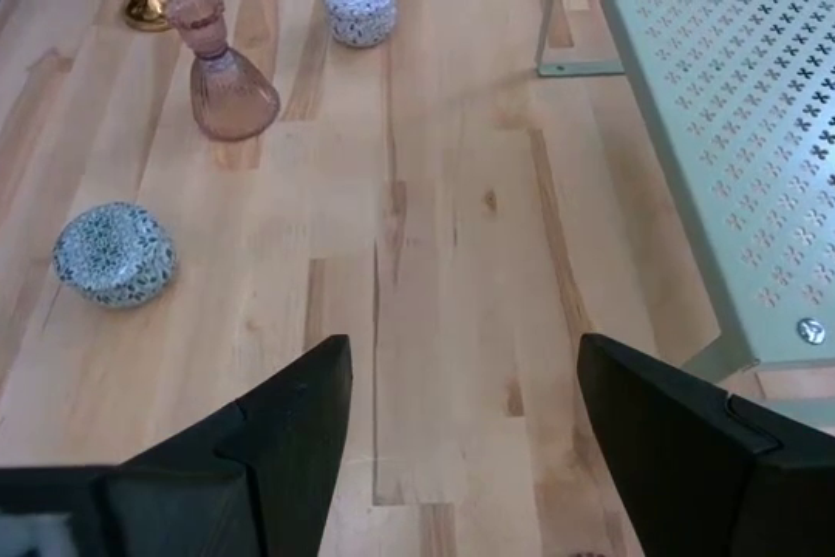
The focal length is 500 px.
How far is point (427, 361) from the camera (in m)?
0.306
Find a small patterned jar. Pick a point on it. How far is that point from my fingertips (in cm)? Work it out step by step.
Where the fingertips would meet: pixel (479, 363), depth ~ 10.9 cm
Small patterned jar: pixel (113, 248), depth ~ 29.7 cm
Forward = object depth - fingertip depth = 29.7 - 10.9 = 18.8 cm
Right of the fingertips ~ -19.9 cm
Down from the fingertips ~ -3.6 cm
Total distance = sqrt(forward**2 + right**2 + down**2) = sqrt(18.8**2 + (-19.9)**2 + (-3.6)**2) = 27.6 cm
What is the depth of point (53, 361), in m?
0.306
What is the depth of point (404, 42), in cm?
44.8
